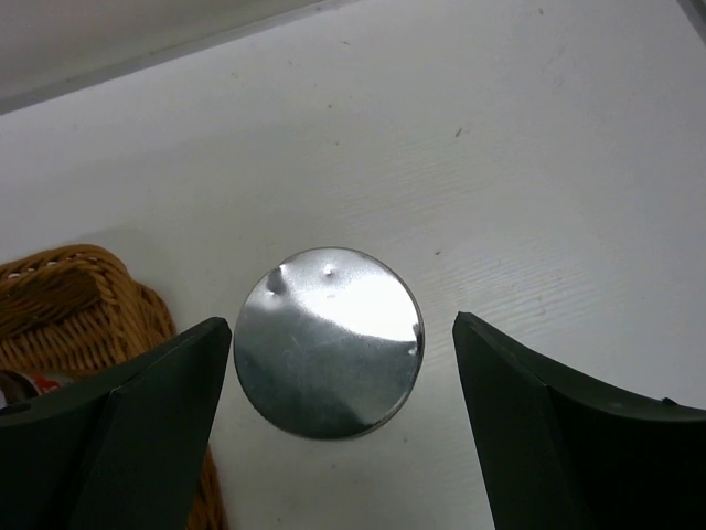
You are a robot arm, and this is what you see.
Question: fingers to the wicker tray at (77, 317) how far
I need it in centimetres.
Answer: About 22.4 centimetres

